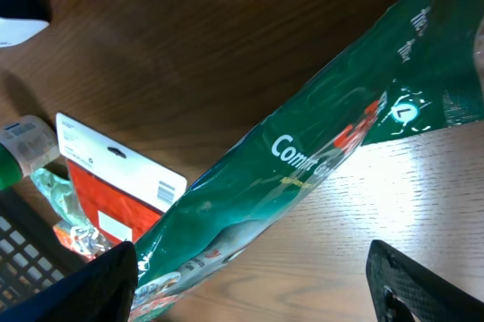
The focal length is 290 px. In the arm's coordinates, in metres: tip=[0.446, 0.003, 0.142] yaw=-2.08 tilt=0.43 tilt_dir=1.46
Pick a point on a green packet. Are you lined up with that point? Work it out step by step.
Green packet: at (404, 86)
Spot straight below the gripper: (330, 101)
Gap right in the picture ≈ 0.043 m
Gap up in the picture ≈ 0.021 m
Picture right, in the arm's axes = (cos(yaw), sin(yaw)) = (cos(-2.08), sin(-2.08)) = (-0.487, -0.873)
Picture up, in the arm's axes = (-sin(yaw), cos(yaw)) = (0.873, -0.487)
Move = gap right × picture right + gap up × picture up = 0.043 × (-0.487, -0.873) + 0.021 × (0.873, -0.487) = (-0.003, -0.048) m
Goal = tip + move = (0.446, 0.003) + (-0.003, -0.048) = (0.443, -0.045) m
Length of the move = √((-0.003)² + (-0.048)²) = 0.048 m
Lined up (within 0.02 m)? 0.048 ≥ 0.02, so no
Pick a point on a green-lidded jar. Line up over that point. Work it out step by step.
Green-lidded jar: at (15, 148)
Spot straight below the gripper: (330, 101)
Gap right in the picture ≈ -0.351 m
Gap up in the picture ≈ -0.102 m
Picture right, in the arm's axes = (cos(yaw), sin(yaw)) = (cos(-2.08), sin(-2.08)) = (-0.487, -0.873)
Picture up, in the arm's axes = (-sin(yaw), cos(yaw)) = (0.873, -0.487)
Move = gap right × picture right + gap up × picture up = -0.351 × (-0.487, -0.873) + (-0.102) × (0.873, -0.487) = (0.082, 0.356) m
Goal = tip + move = (0.446, 0.003) + (0.082, 0.356) = (0.528, 0.359) m
Length of the move = √(0.082² + 0.356²) = 0.365 m
Lined up already (within 0.02 m)? 0.365 ≥ 0.02, so no
